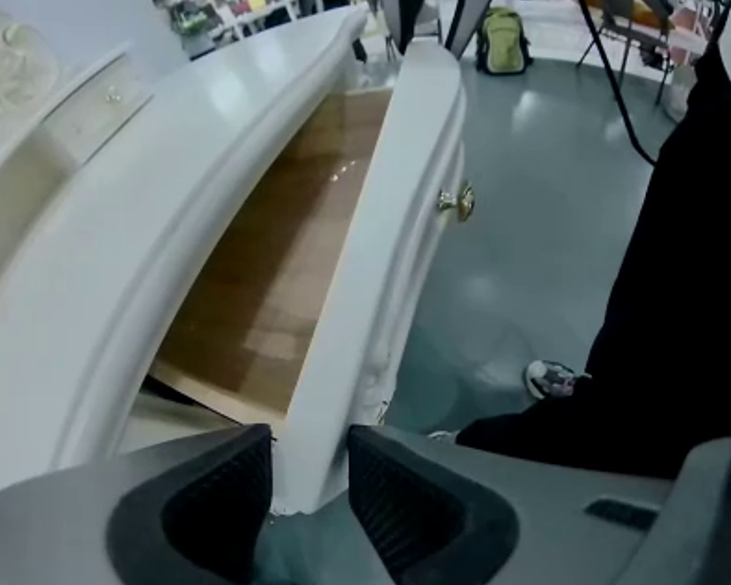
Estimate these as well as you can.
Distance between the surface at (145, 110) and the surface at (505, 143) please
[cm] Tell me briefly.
Around 143.9 cm, point to point.
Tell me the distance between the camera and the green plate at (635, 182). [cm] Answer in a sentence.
I'd need a view that shows the green plate, and this one doesn't.
